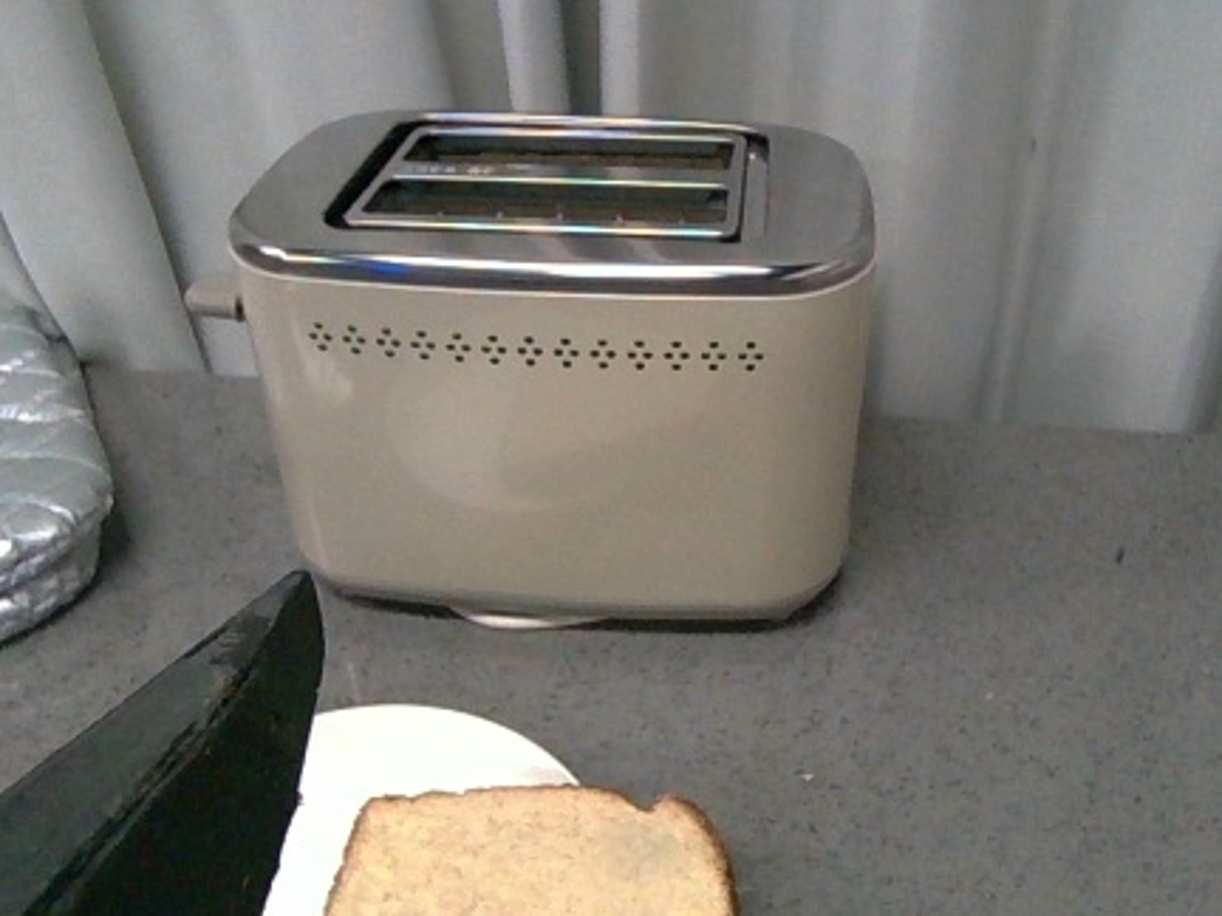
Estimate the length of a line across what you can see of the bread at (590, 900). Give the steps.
Physical size ~ 13.1 cm
Edges: (329, 900), (734, 900)
Apparent size = 734 - 329 = 405 px
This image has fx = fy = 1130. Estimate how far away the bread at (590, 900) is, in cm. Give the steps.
Depth = focal length * physical size / apparent size = 1130 * 13.1 / 405 = 36.6 cm
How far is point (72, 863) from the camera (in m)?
0.065
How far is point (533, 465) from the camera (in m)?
0.435
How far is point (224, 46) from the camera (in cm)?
59.2
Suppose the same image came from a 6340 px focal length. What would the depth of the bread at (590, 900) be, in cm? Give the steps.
Depth = focal length * physical size / apparent size = 6340 * 13.1 / 405 = 205.1 cm
